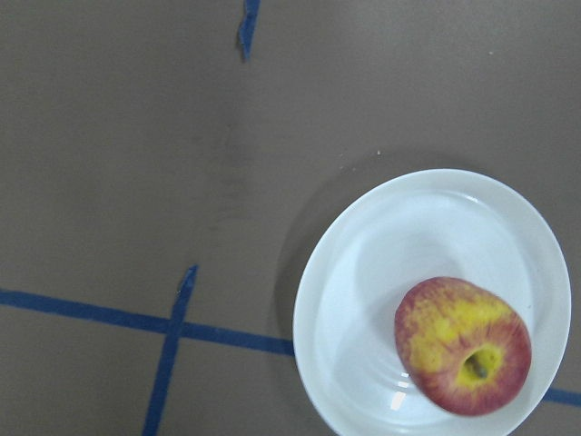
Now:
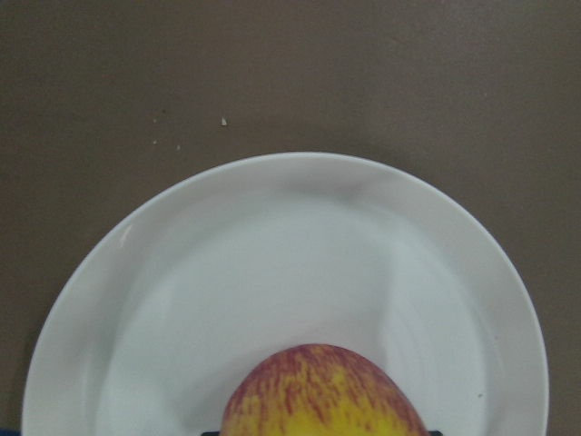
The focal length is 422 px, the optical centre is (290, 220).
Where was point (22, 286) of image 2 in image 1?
[244, 272]
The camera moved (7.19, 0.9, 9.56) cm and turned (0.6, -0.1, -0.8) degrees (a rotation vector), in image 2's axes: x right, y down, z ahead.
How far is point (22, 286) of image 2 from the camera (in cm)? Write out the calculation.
In image 1: (244, 272)
Lens distortion: small
With the camera's turn undone = (244, 272) rotated by (-0.6, 0.1, 0.8) degrees = (244, 276)
Parallax in x = 244 − 22 = 222 px
Pixels from centre = 244 − 290 = -46 px
Depth = (focal length × move right − pixels from centre × move ahead) ÷ parallax = (422 × 7.19 − (-46) × 9.56) ÷ 222 = (3034.18 − (-439.76)) ÷ 222 = 3473.94 ÷ 222 = 15.6 cm
